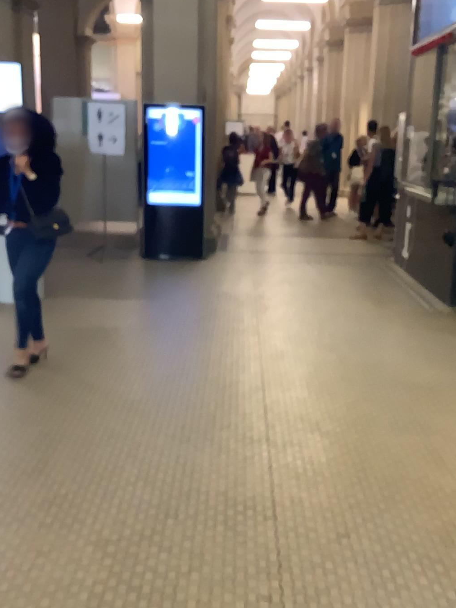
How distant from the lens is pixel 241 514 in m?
2.92

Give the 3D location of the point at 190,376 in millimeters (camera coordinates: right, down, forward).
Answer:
(-234, 447, 4522)

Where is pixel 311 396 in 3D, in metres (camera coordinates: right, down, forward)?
(0.49, 0.54, 4.22)

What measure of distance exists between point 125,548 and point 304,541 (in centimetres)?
66

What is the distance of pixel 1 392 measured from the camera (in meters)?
4.18

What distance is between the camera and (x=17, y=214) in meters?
4.52

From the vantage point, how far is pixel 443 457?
345 centimetres

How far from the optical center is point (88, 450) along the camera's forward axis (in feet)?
11.4

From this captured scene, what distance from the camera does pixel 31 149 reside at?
442 centimetres

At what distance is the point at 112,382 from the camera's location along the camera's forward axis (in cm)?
439

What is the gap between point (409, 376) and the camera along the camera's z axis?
14.9 ft

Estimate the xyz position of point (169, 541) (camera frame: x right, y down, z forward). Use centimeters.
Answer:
(-21, 88, 271)

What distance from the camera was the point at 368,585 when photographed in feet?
8.10
